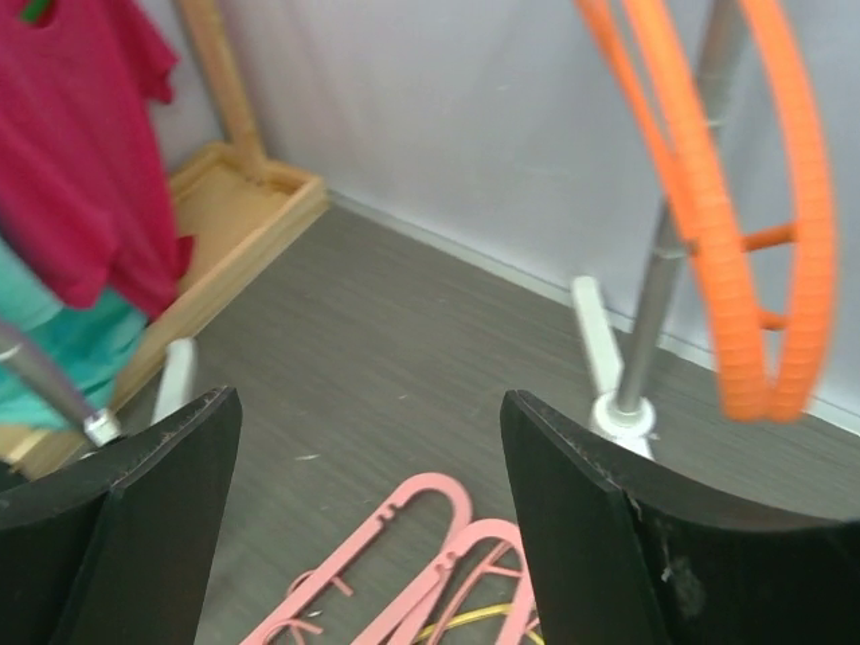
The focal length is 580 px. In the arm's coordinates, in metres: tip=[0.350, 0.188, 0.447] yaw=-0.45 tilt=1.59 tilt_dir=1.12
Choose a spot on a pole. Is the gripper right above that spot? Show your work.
Pole: pixel (723, 40)
Going straight down, the gripper lands: below the image
Gap right in the image ≈ 0.173 m
Gap up in the image ≈ 0.207 m
Image right, in the arm's axes = (cos(yaw), sin(yaw)) = (cos(-0.45), sin(-0.45)) = (0.900, -0.435)
Image up, in the arm's axes = (-sin(yaw), cos(yaw)) = (0.435, 0.900)
Move = gap right * image right + gap up * image up = 0.173 * (0.900, -0.435) + 0.207 * (0.435, 0.900) = (0.246, 0.111) m
Goal = tip + move = (0.350, 0.188) + (0.246, 0.111) = (0.596, 0.299) m
Length of the move = sqrt(0.246^2 + 0.111^2) = 0.270 m
Lined up (within 0.02 m)? 0.270 >= 0.02, so no
